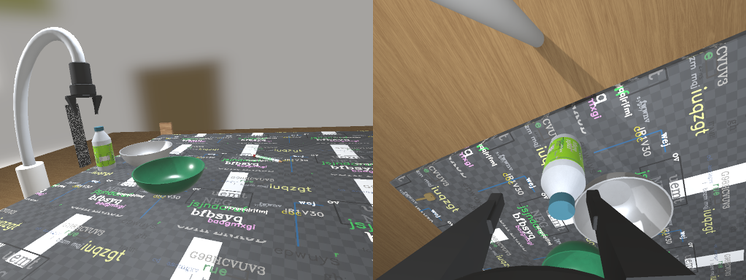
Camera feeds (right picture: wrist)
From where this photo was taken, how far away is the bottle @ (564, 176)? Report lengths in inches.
8 inches

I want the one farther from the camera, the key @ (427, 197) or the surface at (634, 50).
the surface at (634, 50)

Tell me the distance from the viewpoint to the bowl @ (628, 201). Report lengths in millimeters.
353 millimeters

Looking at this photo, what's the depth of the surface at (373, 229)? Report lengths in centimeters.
179 centimeters

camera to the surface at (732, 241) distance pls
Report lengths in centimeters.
39 centimeters

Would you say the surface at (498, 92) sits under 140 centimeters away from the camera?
yes

